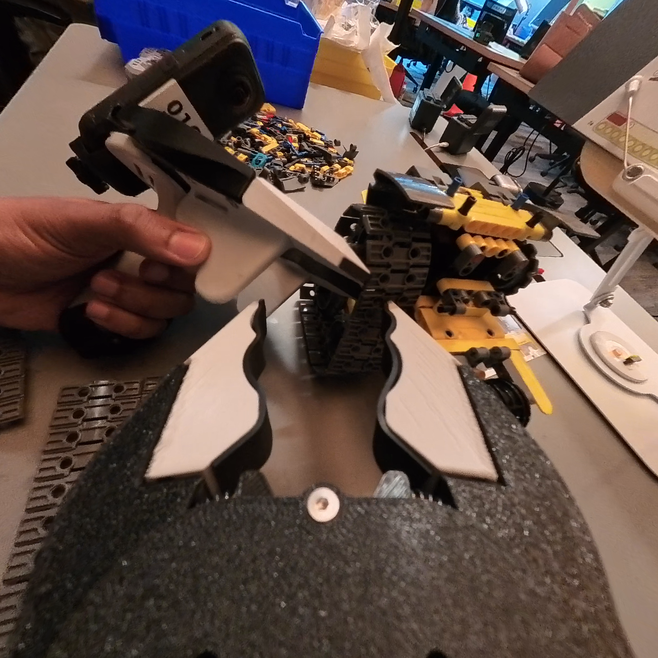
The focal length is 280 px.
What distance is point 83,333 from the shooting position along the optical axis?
0.15 m

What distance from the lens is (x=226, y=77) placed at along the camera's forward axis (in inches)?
6.57

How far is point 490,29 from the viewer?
1757 millimetres

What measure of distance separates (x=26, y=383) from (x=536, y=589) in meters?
0.23

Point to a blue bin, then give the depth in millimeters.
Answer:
(281, 51), 414 millimeters

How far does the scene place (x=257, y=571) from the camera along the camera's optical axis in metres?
0.04

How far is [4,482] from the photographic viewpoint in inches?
5.08

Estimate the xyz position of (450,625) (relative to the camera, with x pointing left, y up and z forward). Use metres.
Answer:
(-0.017, -0.042, 0.039)

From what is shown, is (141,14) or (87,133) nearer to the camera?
(87,133)

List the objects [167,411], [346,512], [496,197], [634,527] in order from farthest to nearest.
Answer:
1. [634,527]
2. [496,197]
3. [167,411]
4. [346,512]

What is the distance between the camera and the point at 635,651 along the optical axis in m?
0.16

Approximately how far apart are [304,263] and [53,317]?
5.55 inches

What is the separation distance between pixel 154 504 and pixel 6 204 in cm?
15.5

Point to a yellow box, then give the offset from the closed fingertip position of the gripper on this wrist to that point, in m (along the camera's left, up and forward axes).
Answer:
(341, 71), offset (-0.029, 0.573, 0.477)

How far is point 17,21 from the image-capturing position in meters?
0.62

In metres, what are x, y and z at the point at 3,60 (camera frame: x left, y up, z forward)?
(0.719, 0.594, 0.611)

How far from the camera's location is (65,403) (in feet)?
0.49

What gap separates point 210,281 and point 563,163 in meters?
4.61

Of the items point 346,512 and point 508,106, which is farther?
point 508,106

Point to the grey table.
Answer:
[569, 480]
